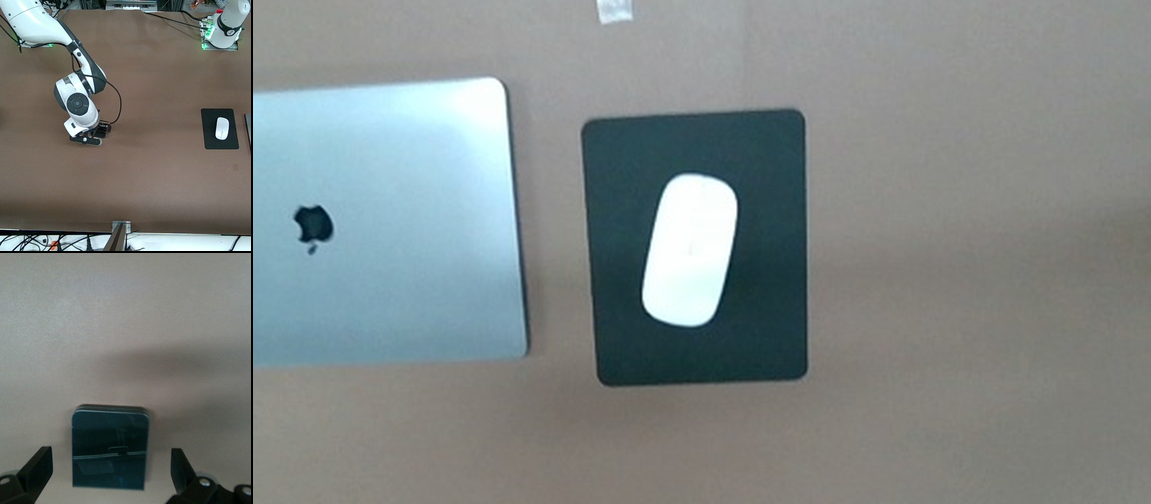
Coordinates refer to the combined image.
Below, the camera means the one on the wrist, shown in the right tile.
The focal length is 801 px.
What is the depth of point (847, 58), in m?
0.568
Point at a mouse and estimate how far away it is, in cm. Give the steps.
Location: (691, 249)
Opposite edges: (675, 323), (705, 176)
Span in the image = √((705 - 675)² + (323 - 176)²) = 150 px
Actual span ≈ 11.4 cm
Distance from the camera = focal length × actual span / span in the image = 801 × 11.4 / 150 = 60.9 cm
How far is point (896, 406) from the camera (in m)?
0.618
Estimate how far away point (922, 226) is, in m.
0.589
